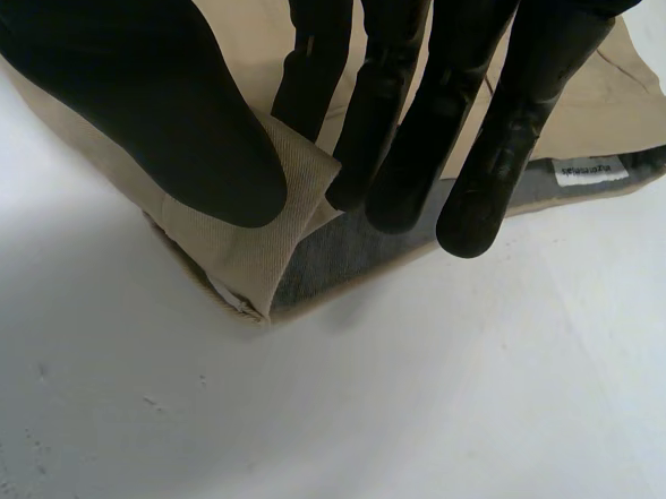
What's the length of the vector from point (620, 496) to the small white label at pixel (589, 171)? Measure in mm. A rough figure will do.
189 millimetres

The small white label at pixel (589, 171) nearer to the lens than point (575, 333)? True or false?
false

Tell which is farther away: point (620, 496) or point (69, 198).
point (620, 496)

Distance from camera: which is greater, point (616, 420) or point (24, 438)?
point (616, 420)

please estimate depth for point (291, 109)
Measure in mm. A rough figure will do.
145 millimetres

